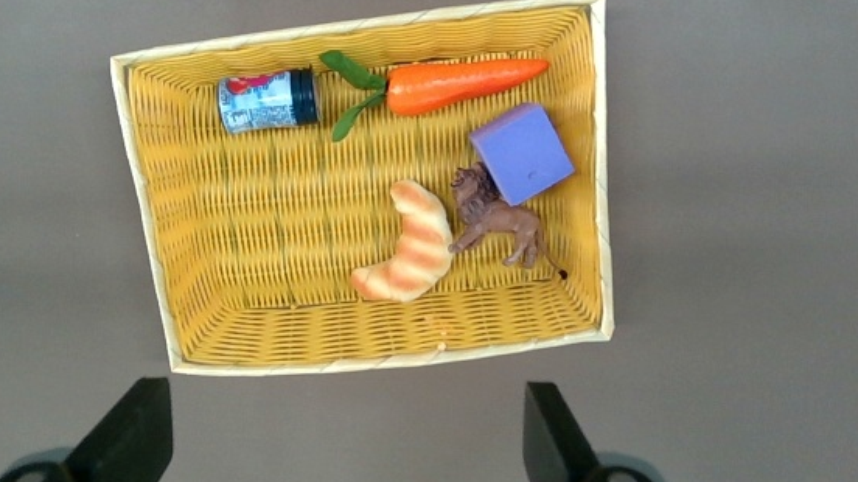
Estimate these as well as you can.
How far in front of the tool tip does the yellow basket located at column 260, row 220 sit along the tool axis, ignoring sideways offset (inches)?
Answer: 15.5
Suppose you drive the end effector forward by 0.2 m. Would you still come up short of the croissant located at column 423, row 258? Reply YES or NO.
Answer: YES
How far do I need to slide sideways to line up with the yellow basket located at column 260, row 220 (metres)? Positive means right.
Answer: -0.109
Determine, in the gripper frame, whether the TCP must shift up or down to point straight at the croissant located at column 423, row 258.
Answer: down
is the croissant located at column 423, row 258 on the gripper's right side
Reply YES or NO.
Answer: YES
